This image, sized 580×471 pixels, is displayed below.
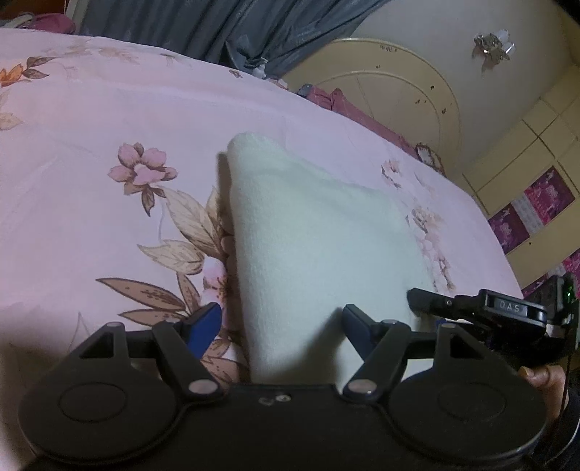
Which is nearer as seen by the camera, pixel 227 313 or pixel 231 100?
pixel 227 313

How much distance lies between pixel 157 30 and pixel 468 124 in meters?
2.301

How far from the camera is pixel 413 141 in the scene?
183.4 centimetres

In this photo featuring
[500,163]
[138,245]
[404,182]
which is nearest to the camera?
[138,245]

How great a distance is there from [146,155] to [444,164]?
2563 millimetres

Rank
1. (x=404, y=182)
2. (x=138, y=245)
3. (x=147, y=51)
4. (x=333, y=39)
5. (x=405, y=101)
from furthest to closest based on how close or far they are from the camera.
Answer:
(x=405, y=101) → (x=333, y=39) → (x=404, y=182) → (x=147, y=51) → (x=138, y=245)

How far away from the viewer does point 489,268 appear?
0.515 m

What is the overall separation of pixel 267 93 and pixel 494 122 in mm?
2516

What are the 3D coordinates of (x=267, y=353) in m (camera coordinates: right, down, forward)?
(-0.008, 0.052, 0.124)

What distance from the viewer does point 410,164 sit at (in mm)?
549

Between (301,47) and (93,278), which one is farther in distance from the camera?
(301,47)

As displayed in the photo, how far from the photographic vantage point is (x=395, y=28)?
42.27 inches

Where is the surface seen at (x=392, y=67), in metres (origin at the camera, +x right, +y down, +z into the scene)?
(0.658, -1.095, 1.301)

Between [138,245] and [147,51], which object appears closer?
[138,245]

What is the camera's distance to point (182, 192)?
0.584 feet

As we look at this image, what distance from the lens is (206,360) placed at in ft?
0.417

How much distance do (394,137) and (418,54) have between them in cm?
63.6

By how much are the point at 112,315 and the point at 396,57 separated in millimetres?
1796

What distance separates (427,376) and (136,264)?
14.6cm

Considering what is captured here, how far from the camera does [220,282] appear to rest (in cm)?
15.8

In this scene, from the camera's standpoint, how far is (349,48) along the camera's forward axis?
3.872 feet

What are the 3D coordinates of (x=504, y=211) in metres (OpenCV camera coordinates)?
(2.047, -0.320, 1.885)

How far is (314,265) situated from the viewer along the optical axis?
16.1 centimetres
